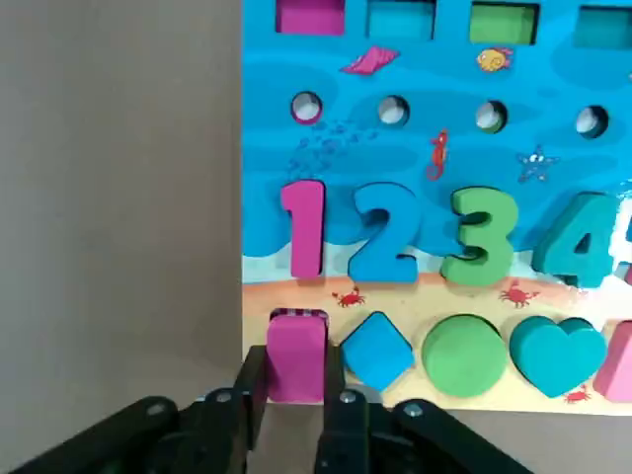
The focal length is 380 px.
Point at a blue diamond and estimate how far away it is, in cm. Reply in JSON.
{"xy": [375, 350], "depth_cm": 15.5}
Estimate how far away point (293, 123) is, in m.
0.141
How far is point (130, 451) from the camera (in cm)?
9.4
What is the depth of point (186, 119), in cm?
14.8
